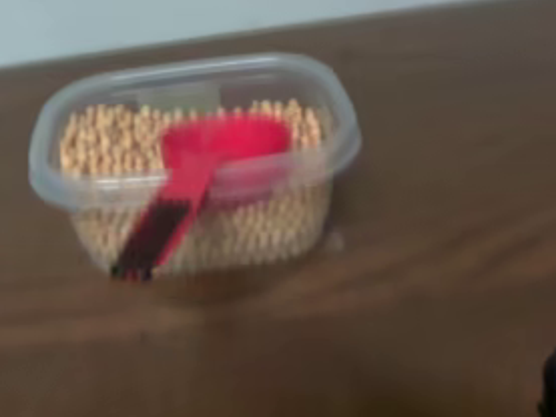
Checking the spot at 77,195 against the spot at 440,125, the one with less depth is the spot at 77,195.
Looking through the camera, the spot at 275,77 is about 14.7 inches away.
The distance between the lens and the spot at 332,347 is 11.8 inches.
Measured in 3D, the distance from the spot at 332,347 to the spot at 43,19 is 16.2 inches.
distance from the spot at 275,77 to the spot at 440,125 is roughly 5.3 inches
